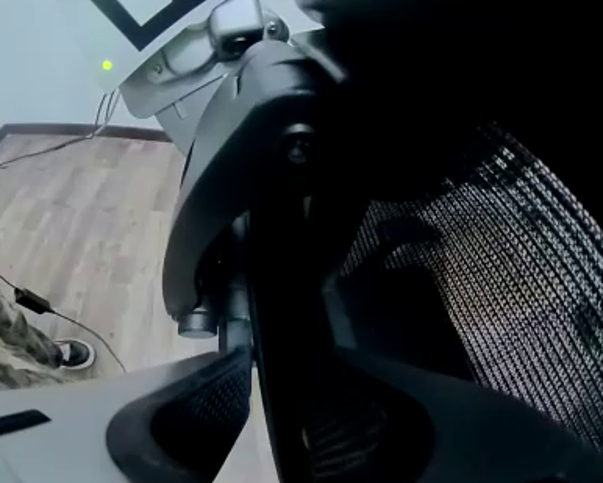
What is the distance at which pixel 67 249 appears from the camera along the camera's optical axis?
2.517ft

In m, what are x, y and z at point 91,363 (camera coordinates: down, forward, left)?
(0.457, 0.602, 0.734)

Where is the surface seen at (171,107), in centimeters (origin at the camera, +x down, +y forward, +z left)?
(-8.6, 12.2, 8.1)

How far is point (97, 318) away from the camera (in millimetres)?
691

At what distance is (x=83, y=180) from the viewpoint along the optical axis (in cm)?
98.9

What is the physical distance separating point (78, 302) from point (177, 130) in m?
1.016

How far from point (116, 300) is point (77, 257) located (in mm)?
303

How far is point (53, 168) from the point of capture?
941 mm

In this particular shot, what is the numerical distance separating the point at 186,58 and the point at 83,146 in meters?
1.810

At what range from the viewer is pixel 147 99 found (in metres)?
0.111

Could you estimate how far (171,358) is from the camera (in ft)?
2.429

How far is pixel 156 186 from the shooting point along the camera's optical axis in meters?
1.170

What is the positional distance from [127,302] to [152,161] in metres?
0.936

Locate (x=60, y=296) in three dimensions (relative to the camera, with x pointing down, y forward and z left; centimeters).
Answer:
(24.2, 65.8, 96.3)

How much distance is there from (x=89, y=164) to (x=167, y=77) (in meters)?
1.588

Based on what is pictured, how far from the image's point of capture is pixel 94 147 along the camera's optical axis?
45.19 inches

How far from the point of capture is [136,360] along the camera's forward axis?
2.231 ft
